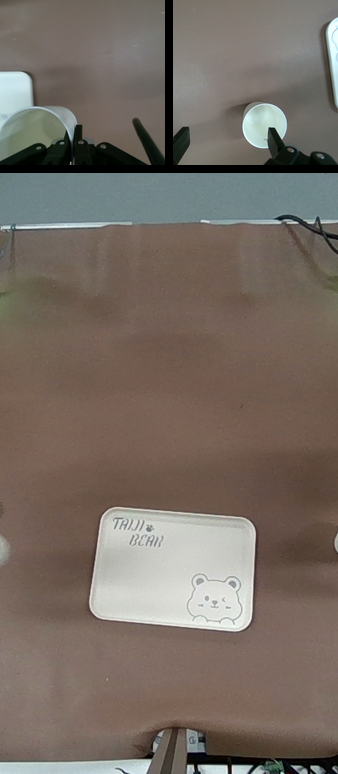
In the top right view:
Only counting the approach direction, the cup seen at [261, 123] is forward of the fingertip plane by 14.0 cm.
